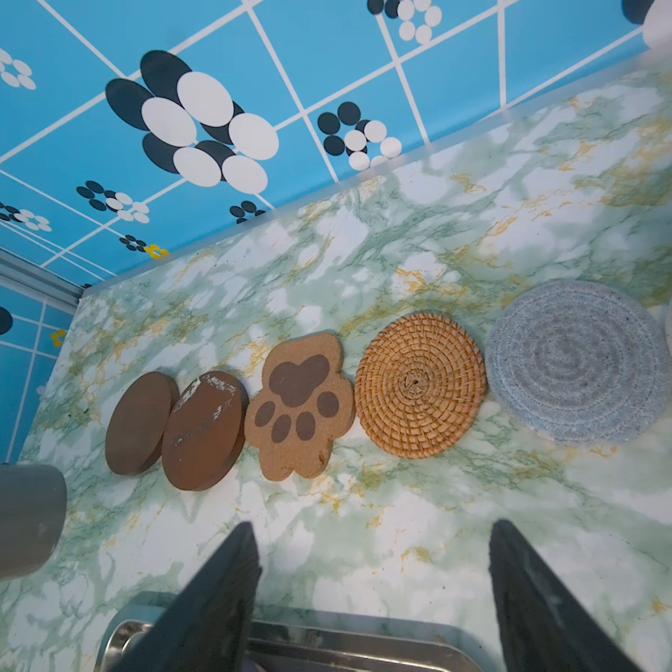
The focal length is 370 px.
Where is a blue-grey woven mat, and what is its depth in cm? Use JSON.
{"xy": [572, 360], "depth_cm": 24.3}
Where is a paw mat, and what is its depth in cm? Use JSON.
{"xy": [298, 407], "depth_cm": 33.2}
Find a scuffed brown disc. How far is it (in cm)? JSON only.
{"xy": [205, 433], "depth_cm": 36.8}
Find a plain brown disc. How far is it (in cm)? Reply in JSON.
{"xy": [140, 421], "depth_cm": 42.4}
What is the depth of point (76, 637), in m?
0.362
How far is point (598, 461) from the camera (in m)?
0.222
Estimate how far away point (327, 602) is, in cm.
26.4
